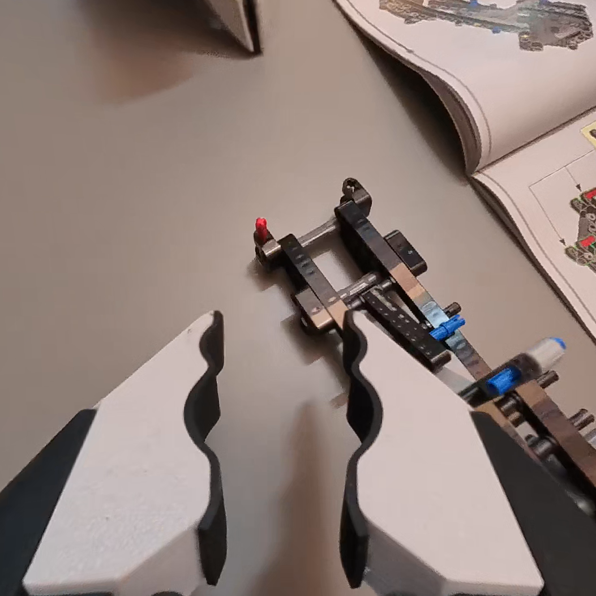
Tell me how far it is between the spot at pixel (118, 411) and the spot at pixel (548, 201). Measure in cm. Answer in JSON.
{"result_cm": 23.0}

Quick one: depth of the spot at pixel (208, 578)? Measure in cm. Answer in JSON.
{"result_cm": 7.3}

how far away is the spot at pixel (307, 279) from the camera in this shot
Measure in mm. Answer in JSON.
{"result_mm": 196}

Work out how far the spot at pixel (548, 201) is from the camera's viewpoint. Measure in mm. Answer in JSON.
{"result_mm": 239}

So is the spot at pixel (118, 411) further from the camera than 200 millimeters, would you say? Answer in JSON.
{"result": false}

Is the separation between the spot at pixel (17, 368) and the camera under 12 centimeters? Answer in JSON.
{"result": false}

